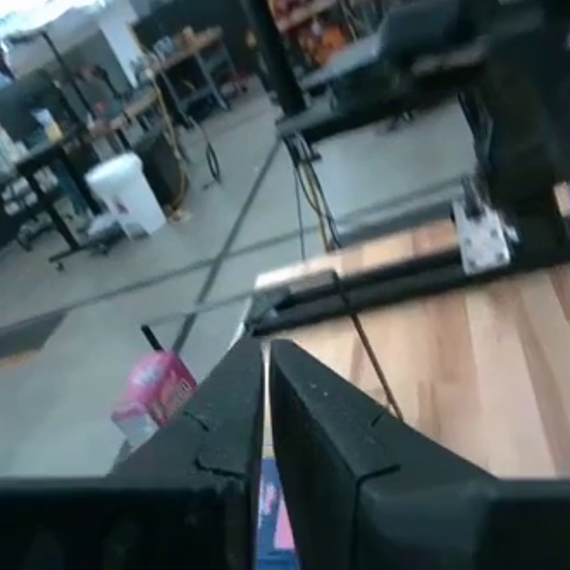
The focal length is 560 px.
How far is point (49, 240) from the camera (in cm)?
571.1
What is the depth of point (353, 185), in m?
3.413
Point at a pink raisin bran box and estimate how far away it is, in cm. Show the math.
Pixel: (162, 381)
Endpoints: (119, 426), (182, 363)
Apparent span = √((182 − 119)² + (426 − 363)²) = 89 px
Actual span ≈ 7.7 cm
Distance from the camera = focal length × actual span / apparent span = 560 × 7.7 / 89 = 48.4 cm
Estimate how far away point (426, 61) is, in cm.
26.3
